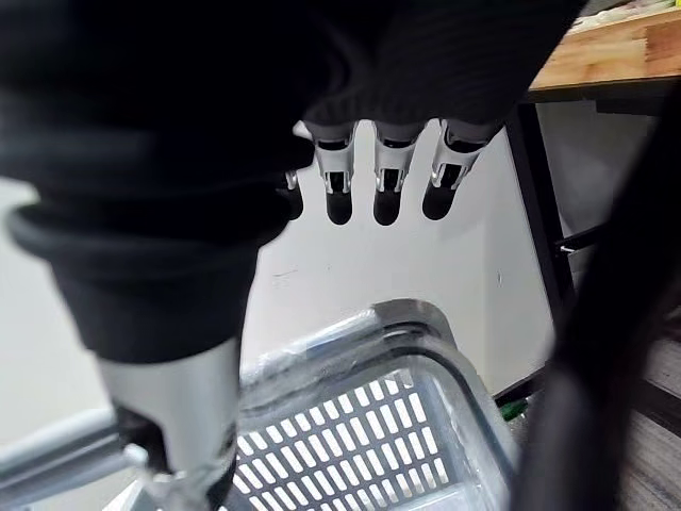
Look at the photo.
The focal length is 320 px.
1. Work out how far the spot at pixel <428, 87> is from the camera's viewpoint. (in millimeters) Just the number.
77
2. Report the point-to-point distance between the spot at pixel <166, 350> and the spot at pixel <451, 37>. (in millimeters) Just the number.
85
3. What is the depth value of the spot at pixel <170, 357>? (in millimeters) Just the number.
63
